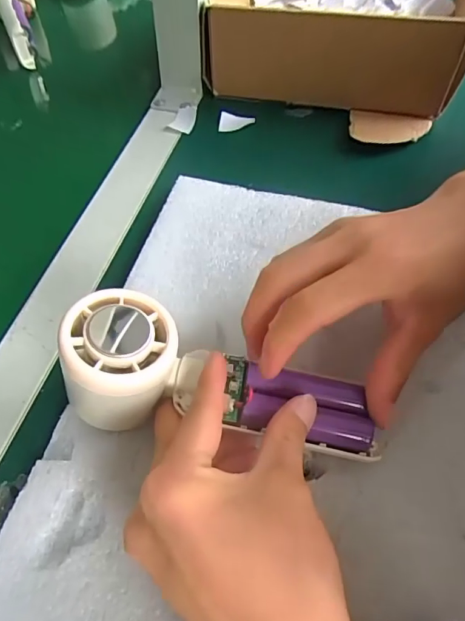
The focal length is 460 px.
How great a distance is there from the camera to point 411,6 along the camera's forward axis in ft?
1.648

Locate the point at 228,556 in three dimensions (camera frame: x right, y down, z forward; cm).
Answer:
(-0.1, 8.4, 14.8)

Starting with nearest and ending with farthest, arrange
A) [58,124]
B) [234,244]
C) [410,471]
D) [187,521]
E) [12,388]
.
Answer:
[187,521]
[410,471]
[12,388]
[234,244]
[58,124]

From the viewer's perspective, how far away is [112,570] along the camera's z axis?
0.660ft

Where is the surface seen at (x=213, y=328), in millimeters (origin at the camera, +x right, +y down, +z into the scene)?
(-13, 12, 286)

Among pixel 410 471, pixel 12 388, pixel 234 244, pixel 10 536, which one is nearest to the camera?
pixel 10 536

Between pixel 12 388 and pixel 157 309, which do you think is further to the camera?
pixel 12 388

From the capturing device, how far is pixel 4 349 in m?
0.284

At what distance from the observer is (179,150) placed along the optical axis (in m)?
0.406

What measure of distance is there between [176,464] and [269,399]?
75mm

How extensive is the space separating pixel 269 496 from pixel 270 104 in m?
0.360

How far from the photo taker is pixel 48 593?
0.193 m

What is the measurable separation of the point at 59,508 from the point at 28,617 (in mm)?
49

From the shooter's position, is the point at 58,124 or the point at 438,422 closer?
the point at 438,422

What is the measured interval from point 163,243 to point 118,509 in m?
0.180

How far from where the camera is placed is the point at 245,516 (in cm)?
16.0

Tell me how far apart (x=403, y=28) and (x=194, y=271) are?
0.779 ft

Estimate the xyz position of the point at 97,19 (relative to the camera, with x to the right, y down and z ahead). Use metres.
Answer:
(-0.173, -0.363, 0.608)

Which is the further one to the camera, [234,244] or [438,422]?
[234,244]

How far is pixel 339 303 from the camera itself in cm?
20.4

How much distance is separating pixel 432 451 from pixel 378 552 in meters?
0.060

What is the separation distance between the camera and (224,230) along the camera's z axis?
33.1cm

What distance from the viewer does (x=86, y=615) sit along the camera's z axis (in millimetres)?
189
